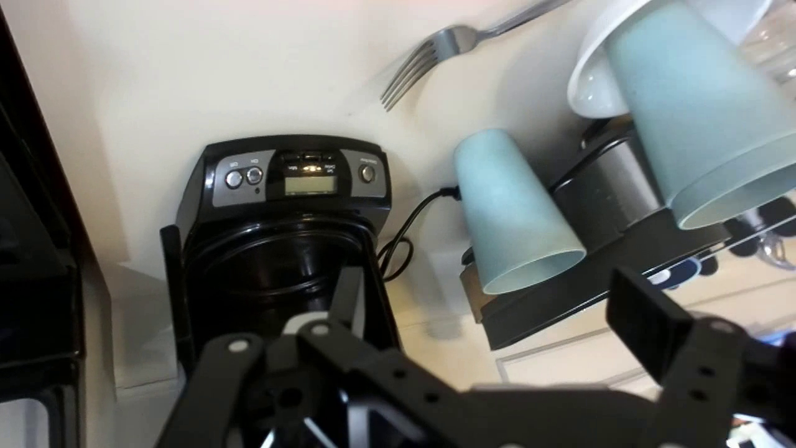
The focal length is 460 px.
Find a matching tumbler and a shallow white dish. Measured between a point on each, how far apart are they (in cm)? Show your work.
Matching tumbler: at (516, 212), depth ≈ 36.1 cm
Shallow white dish: at (591, 93), depth ≈ 34.8 cm
Gap across the image ≈ 10.5 cm
Depth gap = 36.1 − 34.8 = 1.3 cm
Distance = √(gap across the image² + depth gap²) = √(10.5² + 1.3²) = 10.6 cm
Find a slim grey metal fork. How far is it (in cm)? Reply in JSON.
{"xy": [457, 42], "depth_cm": 28.9}
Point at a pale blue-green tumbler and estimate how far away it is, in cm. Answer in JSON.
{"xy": [696, 106], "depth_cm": 27.4}
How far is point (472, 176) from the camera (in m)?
0.40
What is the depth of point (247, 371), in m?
0.10
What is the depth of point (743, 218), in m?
0.62
